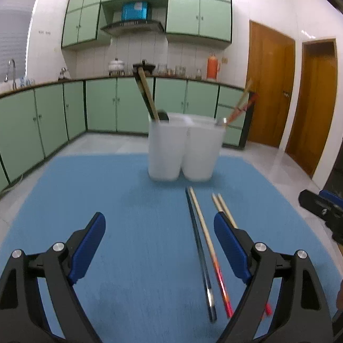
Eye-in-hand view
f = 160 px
Looking from the camera, how much further away is the surface at [38, 153] than the blue mat located at [119, 211] (cm)? Number only.
Answer:
88
Range to the white holder located at [181, 150] (cm)? Number only.
Answer:
31
From where this photo was taken, how far away is the surface at [56, 139] (cm)? Number only.
Answer:
139
Find the depth of the surface at [160, 184]. (in cm) Number only.
Answer:
32
Depth estimate for the surface at [270, 96], please. (in cm) Number only.
Answer:
201
How far is the surface at [269, 74] from where the picture was taken (cm)? Number only.
Answer:
183
How far off is the surface at [88, 103] from whoever took this picture (cm)? Number only.
Answer:
180
How far is the blue mat located at [119, 211] to the surface at [38, 153] (cm)? Number only.
Answer:
146
